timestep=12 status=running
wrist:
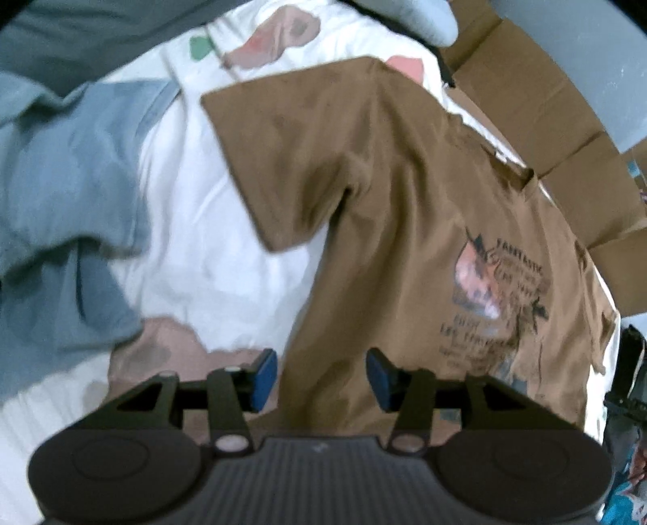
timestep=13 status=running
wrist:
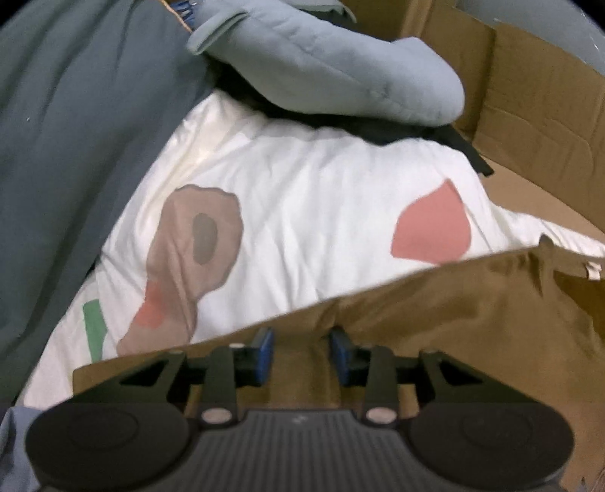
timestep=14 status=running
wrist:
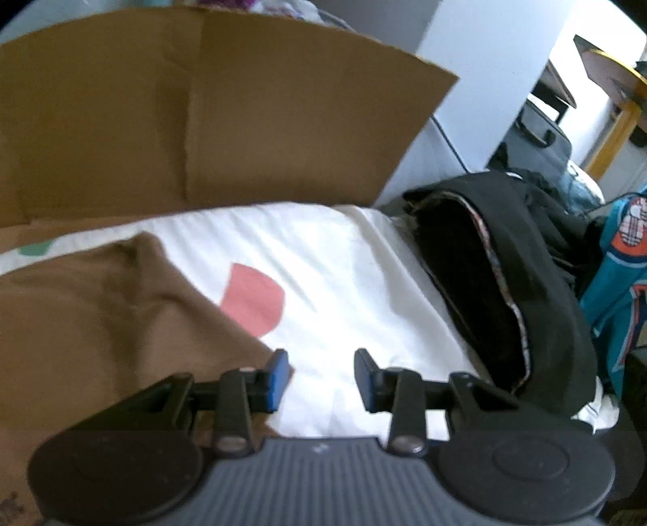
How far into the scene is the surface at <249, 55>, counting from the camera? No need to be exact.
17 cm
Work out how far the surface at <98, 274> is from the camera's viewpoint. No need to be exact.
19 cm
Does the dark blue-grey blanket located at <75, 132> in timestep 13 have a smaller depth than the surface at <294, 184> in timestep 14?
Yep
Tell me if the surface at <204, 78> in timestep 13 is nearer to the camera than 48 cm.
Yep
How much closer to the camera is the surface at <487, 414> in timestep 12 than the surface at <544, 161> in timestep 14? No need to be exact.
44 cm
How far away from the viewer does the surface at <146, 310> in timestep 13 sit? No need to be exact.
18 cm
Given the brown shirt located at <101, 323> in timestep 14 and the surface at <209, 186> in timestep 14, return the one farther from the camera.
The surface at <209, 186> in timestep 14
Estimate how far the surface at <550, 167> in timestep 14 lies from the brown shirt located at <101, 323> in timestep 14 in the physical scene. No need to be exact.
83 cm
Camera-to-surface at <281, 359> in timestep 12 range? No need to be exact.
21 cm
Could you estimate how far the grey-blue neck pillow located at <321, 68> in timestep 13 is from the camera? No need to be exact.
17 cm
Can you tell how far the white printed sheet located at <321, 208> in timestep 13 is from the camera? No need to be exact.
17 cm
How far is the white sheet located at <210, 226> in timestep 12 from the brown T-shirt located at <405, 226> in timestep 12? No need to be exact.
17 cm
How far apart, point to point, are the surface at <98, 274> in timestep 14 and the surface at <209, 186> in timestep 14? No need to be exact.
14 cm
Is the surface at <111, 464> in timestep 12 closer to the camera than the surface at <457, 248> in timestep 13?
Yep
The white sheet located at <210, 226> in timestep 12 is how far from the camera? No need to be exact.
22 cm
